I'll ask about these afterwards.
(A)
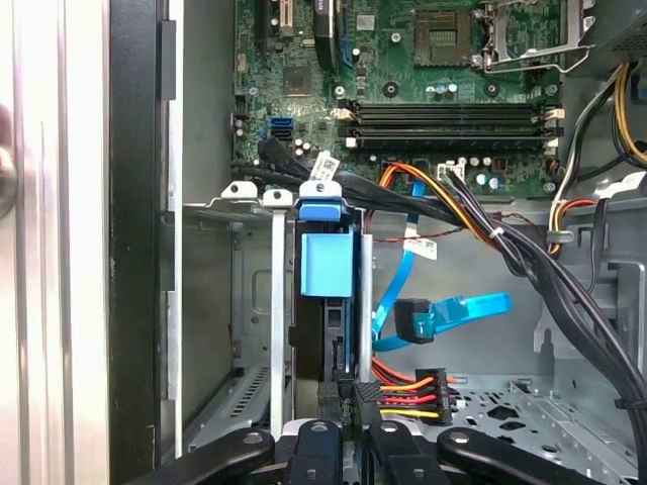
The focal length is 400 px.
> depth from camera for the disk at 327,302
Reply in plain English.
17.2 centimeters from the camera.
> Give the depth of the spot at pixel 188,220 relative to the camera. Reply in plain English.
That's 22.9 centimeters.
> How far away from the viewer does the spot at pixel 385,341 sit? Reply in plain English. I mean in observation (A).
22.3 centimeters.
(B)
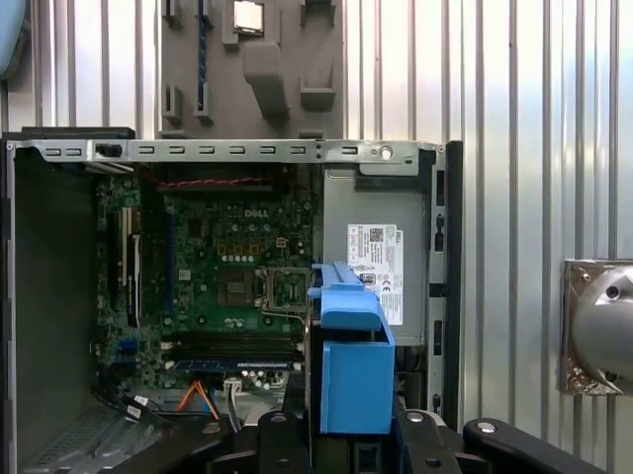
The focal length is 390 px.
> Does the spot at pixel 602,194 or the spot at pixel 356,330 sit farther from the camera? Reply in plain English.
That would be the spot at pixel 602,194.
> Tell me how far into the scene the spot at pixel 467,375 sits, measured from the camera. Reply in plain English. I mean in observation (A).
About 32.1 centimeters.
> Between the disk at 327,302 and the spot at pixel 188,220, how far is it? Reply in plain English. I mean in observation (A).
Close to 10.4 centimeters.
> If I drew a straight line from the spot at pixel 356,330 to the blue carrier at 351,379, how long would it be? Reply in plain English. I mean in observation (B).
About 1.4 centimeters apart.
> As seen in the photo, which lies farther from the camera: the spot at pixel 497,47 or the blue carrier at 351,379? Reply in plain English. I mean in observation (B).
The spot at pixel 497,47, I'd say.
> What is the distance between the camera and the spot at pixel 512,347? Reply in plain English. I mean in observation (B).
The camera is 46.6 centimeters from the spot at pixel 512,347.
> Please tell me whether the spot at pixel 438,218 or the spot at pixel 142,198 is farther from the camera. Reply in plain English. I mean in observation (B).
The spot at pixel 142,198 is the more distant one.
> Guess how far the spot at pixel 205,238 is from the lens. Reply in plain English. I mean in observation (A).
26.0 centimeters from the camera.
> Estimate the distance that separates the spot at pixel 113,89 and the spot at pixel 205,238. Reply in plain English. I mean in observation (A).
Roughly 12.0 centimeters.
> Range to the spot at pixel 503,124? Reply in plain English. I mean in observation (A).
Estimated at 29.2 centimeters.
